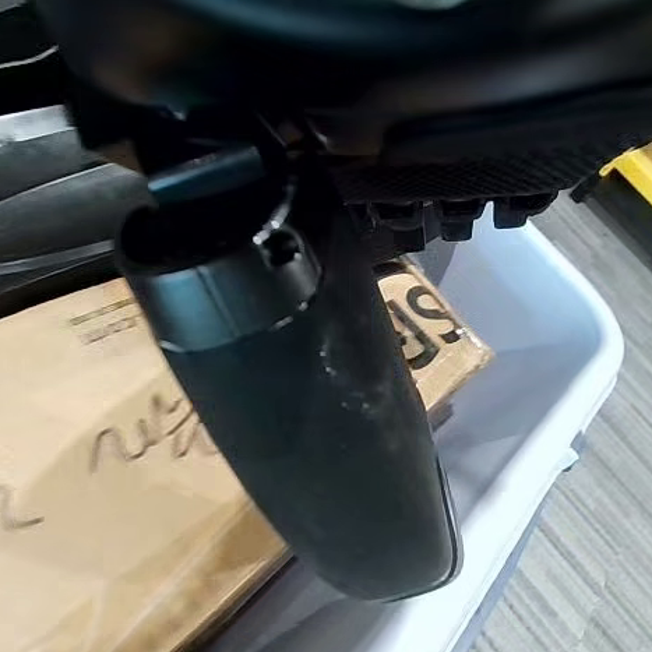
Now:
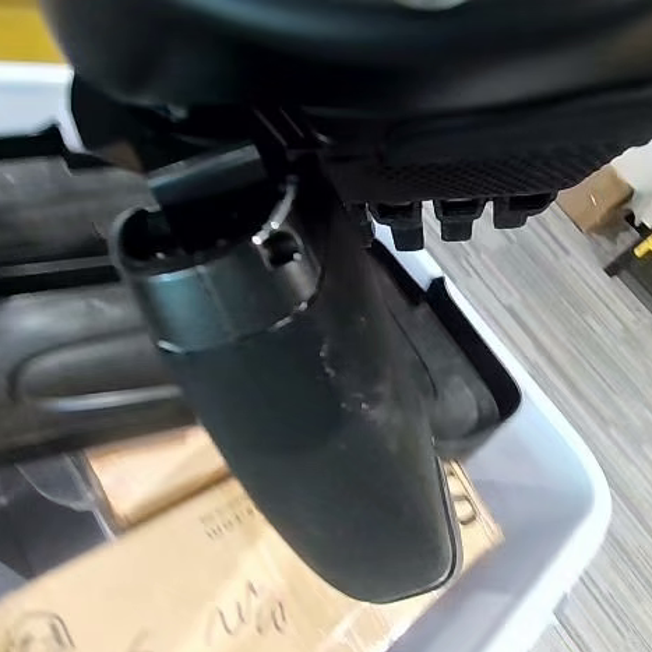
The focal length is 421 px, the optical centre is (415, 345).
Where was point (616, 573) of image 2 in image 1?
[602, 490]
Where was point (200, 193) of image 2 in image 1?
on the gripper
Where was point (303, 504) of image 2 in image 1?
on the gripper
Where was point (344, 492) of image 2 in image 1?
on the gripper
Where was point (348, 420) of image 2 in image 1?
on the gripper
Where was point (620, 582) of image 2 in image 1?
[606, 499]
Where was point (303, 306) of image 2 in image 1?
on the gripper
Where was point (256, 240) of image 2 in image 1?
on the gripper
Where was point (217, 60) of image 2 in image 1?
on the gripper
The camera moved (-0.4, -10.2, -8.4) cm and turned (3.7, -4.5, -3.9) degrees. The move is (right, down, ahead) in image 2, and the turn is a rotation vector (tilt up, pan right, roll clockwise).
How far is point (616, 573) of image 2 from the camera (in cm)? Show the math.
In image 1: (602, 490)
Lens distortion: small
Corrected for the turn = (602, 490) rotated by (-3.7, 4.5, 3.9) degrees = (637, 542)
Parallax in y = 542 - 573 = -31 px
Pixels from centre = 542 - 345 = 197 px
Depth = (focal length * move down - pixels from centre * move ahead) / parallax = (421 * (-10.2) - 197 * (-8.4)) / (-31) = (-4294.2 - (-1654.8)) / (-31) = -2639.4 / (-31) = 85.1 cm
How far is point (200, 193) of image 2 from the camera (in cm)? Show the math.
In image 1: it moves with the camera, so can't triangulate
Estimated depth: about 5.4 cm
